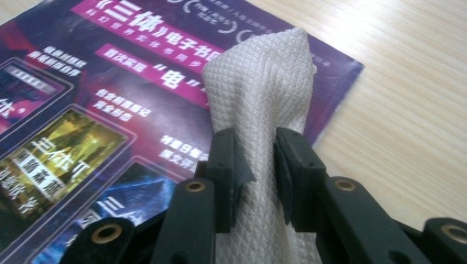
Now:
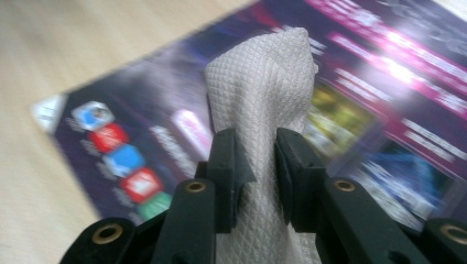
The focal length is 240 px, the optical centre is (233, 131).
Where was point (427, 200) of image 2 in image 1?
hidden
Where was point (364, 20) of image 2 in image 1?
[144, 24]
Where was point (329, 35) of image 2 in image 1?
[97, 50]
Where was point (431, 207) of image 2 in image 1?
hidden
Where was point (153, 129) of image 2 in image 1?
out of view
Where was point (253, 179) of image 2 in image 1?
moved
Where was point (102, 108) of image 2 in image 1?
out of view
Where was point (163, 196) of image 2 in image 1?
out of view
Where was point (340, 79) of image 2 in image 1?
[95, 102]
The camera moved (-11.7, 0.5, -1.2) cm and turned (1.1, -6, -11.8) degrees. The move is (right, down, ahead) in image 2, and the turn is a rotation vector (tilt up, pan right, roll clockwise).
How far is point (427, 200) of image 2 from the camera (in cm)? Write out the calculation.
Match in image 1: hidden, so can't triangulate
Depth ≈ 11.1 cm
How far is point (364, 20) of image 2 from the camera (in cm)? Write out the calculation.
Match in image 1: (144, 24)
Lens distortion: small
Without the rotation = (144, 24) rotated by (-1.1, 6, 11.8) degrees = (194, 20)
Parallax in x = 194 - 364 = -170 px
Pixels from centre = 194 - 233 = -39 px
Depth = (focal length × move right - pixels from centre × move ahead) / parallax = (240 × (-11.7) - (-39) × (-1.2)) / (-170) = (-2808 - 46.8) / (-170) = -2854.8 / (-170) = 16.8 cm
